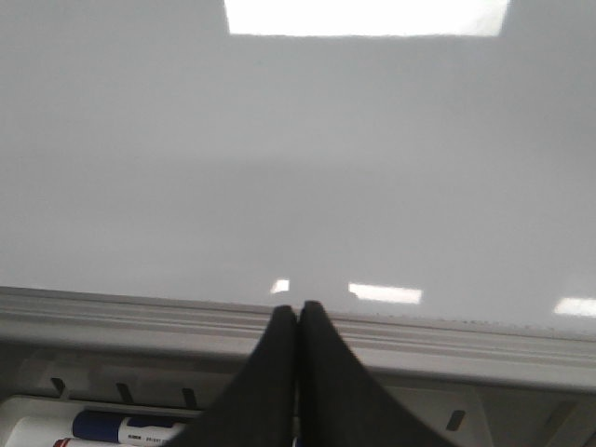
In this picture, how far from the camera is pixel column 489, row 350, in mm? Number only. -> 220
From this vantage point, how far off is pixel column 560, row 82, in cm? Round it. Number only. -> 23
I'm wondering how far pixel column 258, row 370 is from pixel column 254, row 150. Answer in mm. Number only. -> 168
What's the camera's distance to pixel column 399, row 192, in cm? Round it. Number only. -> 23
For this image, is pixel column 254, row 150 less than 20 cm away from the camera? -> No
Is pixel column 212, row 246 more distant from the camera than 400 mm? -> No
